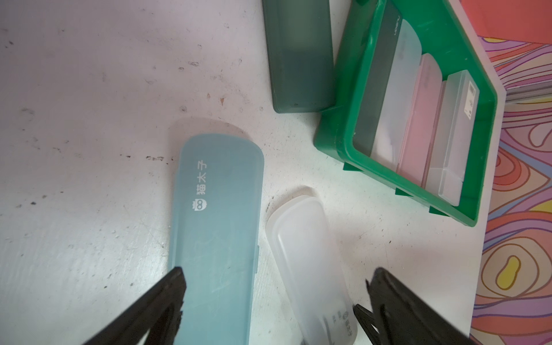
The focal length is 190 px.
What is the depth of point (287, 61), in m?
0.189
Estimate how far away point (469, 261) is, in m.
0.513
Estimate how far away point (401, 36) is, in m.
0.267
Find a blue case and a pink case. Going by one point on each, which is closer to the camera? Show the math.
Blue case: at (213, 249), depth: about 16.5 cm
Pink case: at (420, 126), depth: about 31.0 cm
Compare the depths: 16.5 < 31.0
Answer: blue case
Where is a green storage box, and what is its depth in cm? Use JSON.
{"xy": [430, 16], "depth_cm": 26.9}
